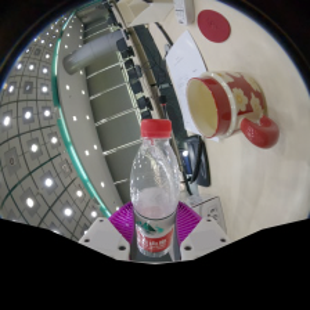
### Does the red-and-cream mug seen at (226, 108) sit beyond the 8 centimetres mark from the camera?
Yes.

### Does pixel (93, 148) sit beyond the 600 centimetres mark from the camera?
No.

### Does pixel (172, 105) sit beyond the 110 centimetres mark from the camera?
Yes.

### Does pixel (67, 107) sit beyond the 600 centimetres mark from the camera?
No.

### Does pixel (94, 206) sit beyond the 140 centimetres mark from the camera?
Yes.

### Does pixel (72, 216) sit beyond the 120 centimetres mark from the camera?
Yes.

